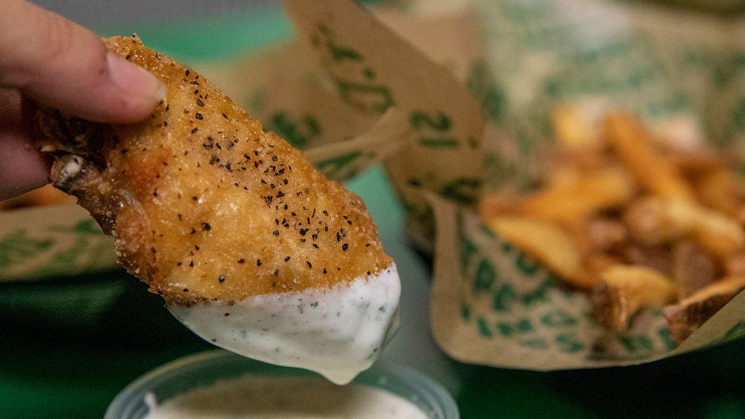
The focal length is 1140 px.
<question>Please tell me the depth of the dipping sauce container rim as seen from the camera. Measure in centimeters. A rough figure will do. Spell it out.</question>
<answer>Twenty-seven centimetres</answer>
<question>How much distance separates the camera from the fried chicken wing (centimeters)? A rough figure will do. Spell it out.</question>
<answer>Twenty-one centimetres</answer>
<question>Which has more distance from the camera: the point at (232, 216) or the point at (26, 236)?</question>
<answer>The point at (26, 236)</answer>
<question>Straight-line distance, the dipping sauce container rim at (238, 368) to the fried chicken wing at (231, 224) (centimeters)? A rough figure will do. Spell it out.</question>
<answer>Seven centimetres</answer>
